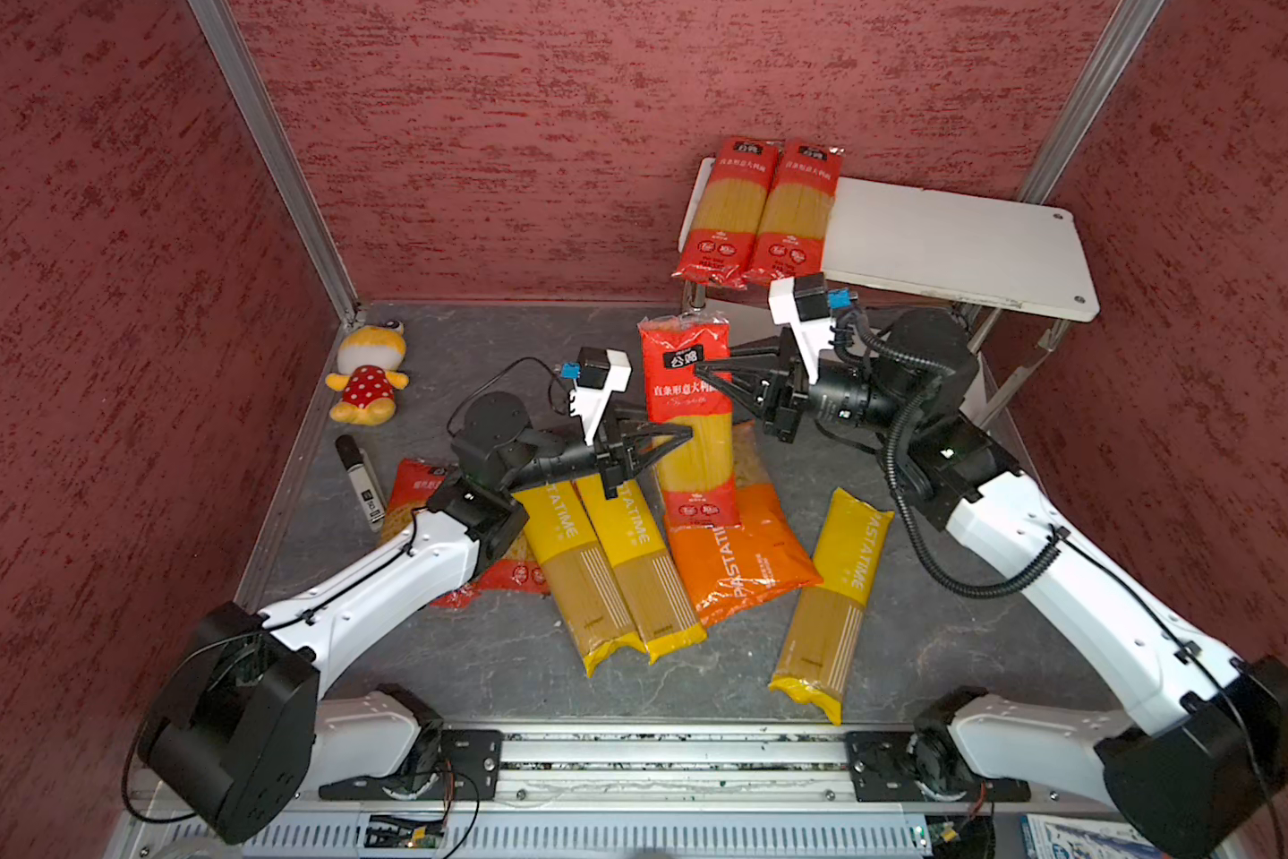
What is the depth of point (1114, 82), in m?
0.900
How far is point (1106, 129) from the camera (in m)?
0.917
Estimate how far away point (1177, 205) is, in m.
0.798
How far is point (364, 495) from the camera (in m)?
0.937
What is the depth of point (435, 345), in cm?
117.8
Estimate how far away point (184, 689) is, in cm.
42.6
